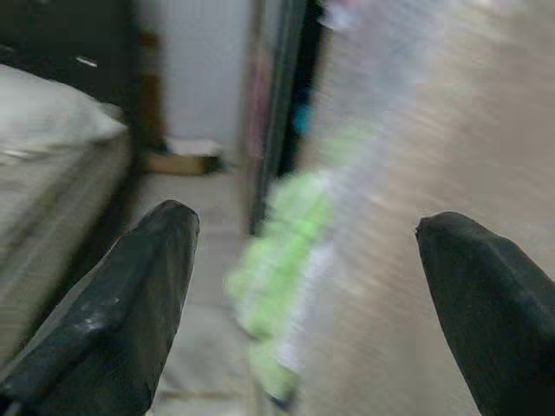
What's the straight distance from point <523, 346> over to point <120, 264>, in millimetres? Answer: 72 millimetres
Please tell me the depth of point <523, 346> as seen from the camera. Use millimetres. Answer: 61 millimetres
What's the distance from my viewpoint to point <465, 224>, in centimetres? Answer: 8.6 centimetres
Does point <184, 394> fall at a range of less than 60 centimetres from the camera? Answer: no
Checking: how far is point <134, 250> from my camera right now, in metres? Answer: 0.068 metres
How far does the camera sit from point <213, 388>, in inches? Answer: 33.7 inches
